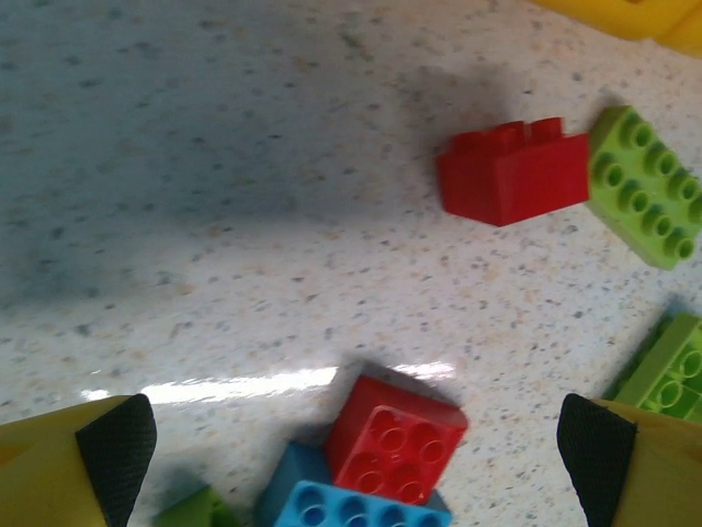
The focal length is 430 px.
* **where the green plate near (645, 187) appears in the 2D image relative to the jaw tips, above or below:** above
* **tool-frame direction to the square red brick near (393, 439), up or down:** down
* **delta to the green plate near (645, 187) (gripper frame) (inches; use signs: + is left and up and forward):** [-4.1, +1.1, +3.3]
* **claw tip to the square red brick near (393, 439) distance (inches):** 2.0
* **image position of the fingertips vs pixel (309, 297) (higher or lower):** lower
